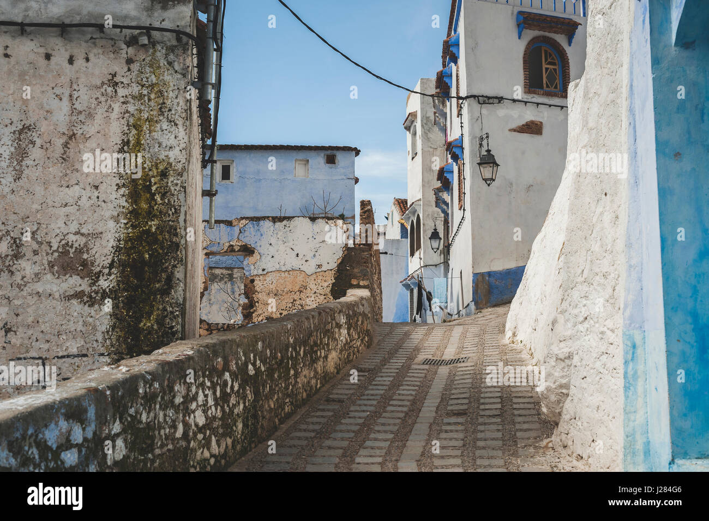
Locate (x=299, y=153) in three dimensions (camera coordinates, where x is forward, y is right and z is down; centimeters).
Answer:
(2631, -243, -471)

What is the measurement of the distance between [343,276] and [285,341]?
6.65 meters

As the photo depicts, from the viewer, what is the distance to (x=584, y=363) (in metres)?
4.29

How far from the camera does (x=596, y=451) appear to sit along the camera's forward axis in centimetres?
396

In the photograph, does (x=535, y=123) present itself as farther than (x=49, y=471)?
Yes

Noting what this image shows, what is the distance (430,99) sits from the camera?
2564 centimetres

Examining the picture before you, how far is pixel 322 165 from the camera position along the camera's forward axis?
26203 mm

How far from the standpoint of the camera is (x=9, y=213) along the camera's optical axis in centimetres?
566

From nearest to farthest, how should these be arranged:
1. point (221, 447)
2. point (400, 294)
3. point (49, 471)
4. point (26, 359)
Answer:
point (49, 471)
point (221, 447)
point (26, 359)
point (400, 294)

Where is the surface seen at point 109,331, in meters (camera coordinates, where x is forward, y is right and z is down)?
(5.66, -2.31, 0.67)

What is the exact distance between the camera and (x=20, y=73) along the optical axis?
19.0ft

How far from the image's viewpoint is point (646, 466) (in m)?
3.32

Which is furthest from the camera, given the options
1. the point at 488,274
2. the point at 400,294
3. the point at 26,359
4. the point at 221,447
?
the point at 400,294

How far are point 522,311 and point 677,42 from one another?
278 inches

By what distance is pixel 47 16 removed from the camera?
5.84 m

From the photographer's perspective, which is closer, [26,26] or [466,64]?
[26,26]

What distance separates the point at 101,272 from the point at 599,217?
14.4 ft

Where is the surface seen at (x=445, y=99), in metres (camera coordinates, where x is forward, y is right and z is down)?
(22.94, 3.49, -6.15)

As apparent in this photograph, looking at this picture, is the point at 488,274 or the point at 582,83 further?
the point at 488,274

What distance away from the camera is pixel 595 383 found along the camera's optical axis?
13.3 ft

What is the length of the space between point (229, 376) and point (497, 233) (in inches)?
478

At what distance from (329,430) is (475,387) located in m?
2.40

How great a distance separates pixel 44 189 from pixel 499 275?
12.0 m
